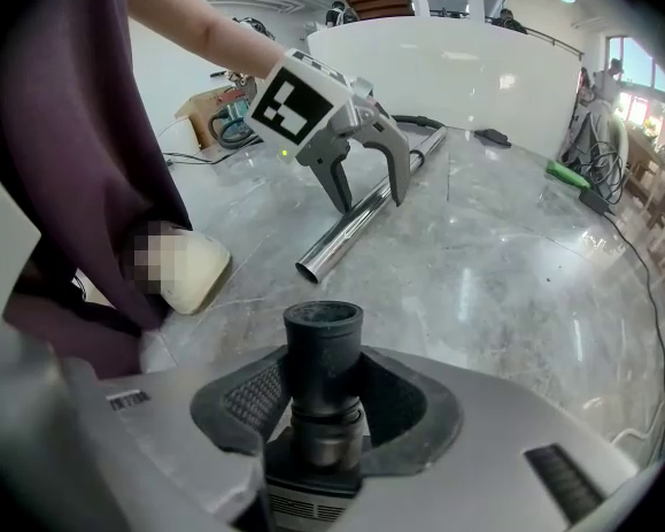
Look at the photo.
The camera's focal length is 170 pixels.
(1) I'm trying to tell which is farther from the camera, point x=468, y=246 or the black nozzle near x=324, y=355.
Solution: Point x=468, y=246.
(2) Could you figure out which of point x=456, y=247 and point x=227, y=151 is farther away?
Solution: Point x=227, y=151.
(3) quick check: point x=306, y=387 or point x=406, y=237 closer to cam?
Solution: Point x=306, y=387.
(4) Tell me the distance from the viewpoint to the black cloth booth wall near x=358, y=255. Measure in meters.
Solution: Not in this picture.
